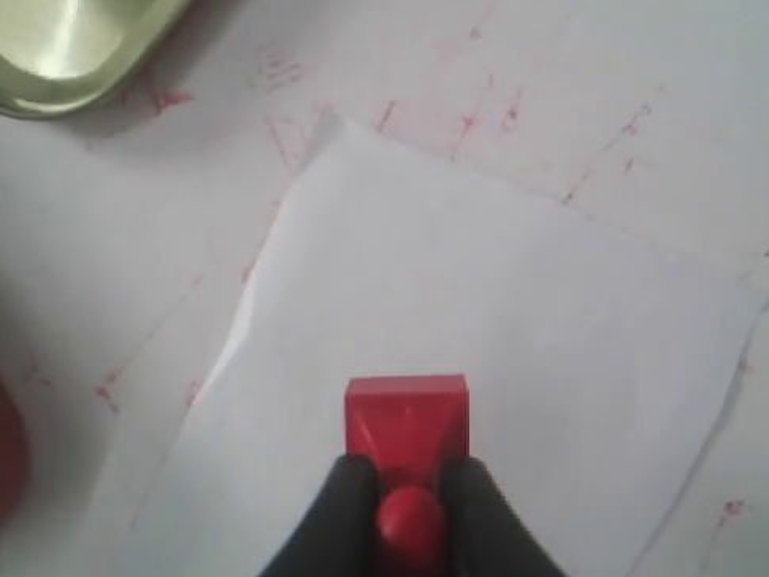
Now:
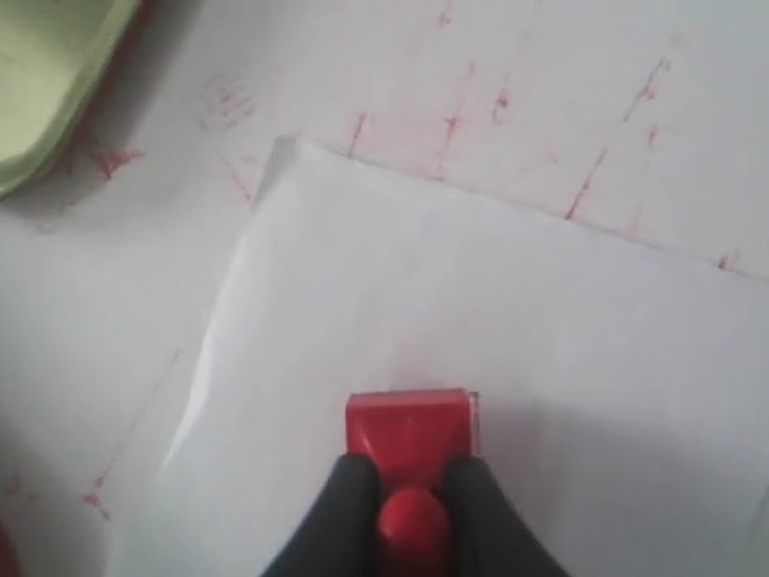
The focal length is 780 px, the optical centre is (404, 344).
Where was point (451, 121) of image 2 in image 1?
[468, 121]
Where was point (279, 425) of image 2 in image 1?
[280, 354]
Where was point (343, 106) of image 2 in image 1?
[378, 90]
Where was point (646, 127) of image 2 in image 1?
[625, 156]
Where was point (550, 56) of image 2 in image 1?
[559, 82]
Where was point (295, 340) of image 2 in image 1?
[305, 284]
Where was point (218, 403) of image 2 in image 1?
[228, 327]
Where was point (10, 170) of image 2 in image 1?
[72, 90]
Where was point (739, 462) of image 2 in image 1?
[651, 439]
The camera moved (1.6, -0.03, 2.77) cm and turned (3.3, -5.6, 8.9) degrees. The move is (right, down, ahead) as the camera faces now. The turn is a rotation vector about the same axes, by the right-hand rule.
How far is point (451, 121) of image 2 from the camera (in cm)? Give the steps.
Match in image 1: (468, 121)
Lens distortion: small
Corrected for the turn = (468, 121) rotated by (-3.3, 5.6, -8.9) degrees = (512, 154)
Parallax in x = 512 − 451 = 61 px
Pixels from centre = 512 − 404 = 108 px
Depth = (focal length × move right − pixels from centre × move ahead) ÷ parallax = (780 × 1.6 − 108 × 2.77) ÷ 61 = (1248 − 299.16) ÷ 61 = 948.84 ÷ 61 = 15.6 cm
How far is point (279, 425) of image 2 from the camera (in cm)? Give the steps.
Match in image 1: (280, 354)
Lens distortion: small
Corrected for the turn = (280, 354) rotated by (-3.3, 5.6, -8.9) degrees = (363, 412)
Parallax in x = 363 − 279 = 84 px
Pixels from centre = 363 − 404 = -41 px
Depth = (focal length × move right − pixels from centre × move ahead) ÷ parallax = (780 × 1.6 − (-41) × 2.77) ÷ 84 = (1248 − (-113.57)) ÷ 84 = 1361.57 ÷ 84 = 16.2 cm
